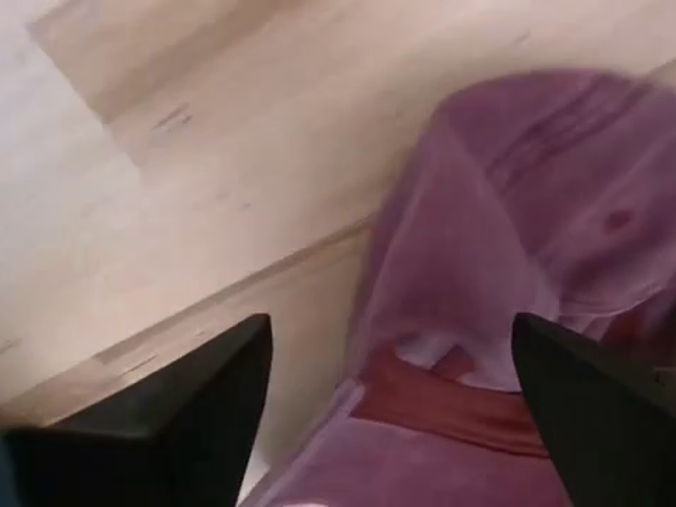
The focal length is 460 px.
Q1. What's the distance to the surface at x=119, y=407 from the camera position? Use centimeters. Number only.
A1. 6.4

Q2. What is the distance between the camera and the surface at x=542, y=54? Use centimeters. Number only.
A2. 14.8

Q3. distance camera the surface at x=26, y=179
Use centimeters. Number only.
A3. 14.5

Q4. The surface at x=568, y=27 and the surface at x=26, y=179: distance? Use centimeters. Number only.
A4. 17.9

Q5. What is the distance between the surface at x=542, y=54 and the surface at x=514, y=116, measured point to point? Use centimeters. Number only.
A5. 2.7

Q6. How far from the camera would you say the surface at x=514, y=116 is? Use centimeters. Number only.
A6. 14.1

